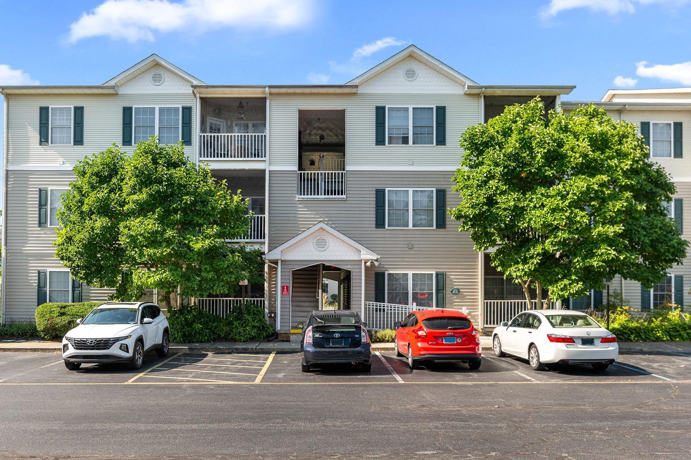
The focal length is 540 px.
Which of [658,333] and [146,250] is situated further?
[658,333]

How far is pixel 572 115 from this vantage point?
18.7 metres

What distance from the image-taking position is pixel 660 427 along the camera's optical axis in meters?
8.54

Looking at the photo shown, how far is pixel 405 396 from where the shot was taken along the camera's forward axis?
10526 mm

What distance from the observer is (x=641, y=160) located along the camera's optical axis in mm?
17669

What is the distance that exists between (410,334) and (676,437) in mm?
6787

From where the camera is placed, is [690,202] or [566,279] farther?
[690,202]

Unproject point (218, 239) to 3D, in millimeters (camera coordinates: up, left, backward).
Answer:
(-308, 4133, -17179)

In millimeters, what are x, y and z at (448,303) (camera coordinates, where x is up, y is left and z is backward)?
(-2894, -4036, -21425)

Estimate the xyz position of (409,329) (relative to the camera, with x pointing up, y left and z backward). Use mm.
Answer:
(-2627, -1676, -14274)

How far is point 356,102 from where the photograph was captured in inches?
862

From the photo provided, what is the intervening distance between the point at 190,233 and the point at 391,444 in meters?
11.4

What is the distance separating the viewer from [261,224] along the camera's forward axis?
21.6 m

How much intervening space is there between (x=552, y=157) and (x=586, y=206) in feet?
7.29

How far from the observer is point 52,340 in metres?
18.4

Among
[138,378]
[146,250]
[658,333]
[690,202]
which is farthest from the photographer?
[690,202]

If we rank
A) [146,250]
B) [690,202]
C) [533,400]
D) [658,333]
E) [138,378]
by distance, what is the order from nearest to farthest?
[533,400], [138,378], [146,250], [658,333], [690,202]

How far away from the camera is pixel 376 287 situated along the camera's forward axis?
21.1m

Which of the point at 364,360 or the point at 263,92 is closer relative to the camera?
the point at 364,360

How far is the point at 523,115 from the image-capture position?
18.4m

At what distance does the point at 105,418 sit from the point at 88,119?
53.5 ft

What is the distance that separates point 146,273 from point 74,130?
8600mm

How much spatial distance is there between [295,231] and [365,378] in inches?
383
